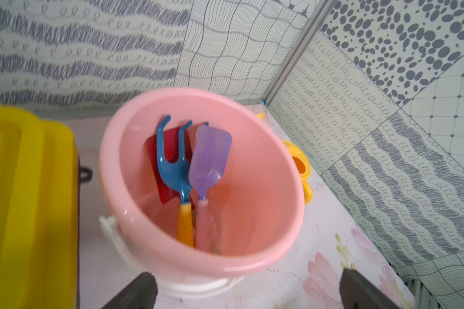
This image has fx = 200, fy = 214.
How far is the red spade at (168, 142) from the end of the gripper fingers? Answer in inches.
around 8.3 inches
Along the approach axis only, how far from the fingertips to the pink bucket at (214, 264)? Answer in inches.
around 1.6 inches
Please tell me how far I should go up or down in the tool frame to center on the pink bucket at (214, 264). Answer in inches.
down: 1.5 inches
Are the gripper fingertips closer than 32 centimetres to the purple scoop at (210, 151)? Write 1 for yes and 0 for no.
1
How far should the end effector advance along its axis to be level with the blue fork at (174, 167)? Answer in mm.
around 171 millimetres
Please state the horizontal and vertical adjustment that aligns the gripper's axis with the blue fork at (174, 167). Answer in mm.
left: 96 millimetres, then down: 25 millimetres
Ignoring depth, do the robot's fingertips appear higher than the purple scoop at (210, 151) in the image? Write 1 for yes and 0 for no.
0
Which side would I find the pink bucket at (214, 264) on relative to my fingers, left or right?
left
